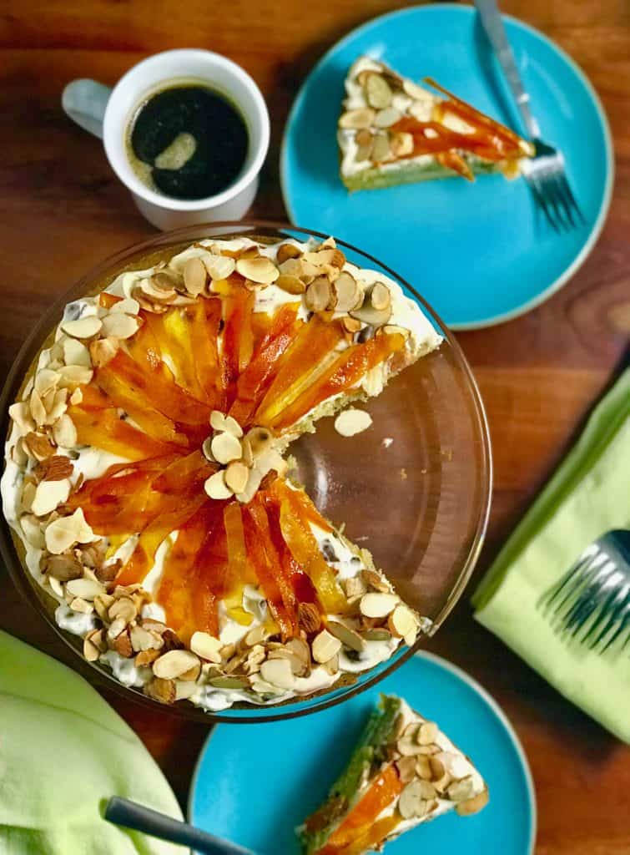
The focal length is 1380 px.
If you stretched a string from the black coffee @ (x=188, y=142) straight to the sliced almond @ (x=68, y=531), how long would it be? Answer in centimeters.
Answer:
23.4
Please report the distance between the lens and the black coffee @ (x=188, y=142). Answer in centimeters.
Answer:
74.5
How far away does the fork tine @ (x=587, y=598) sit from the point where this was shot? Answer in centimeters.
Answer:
76.5
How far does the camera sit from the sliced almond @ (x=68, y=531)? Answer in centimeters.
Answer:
63.4
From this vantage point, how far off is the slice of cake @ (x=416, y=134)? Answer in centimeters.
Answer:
76.6
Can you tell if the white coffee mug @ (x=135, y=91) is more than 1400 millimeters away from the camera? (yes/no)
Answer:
no
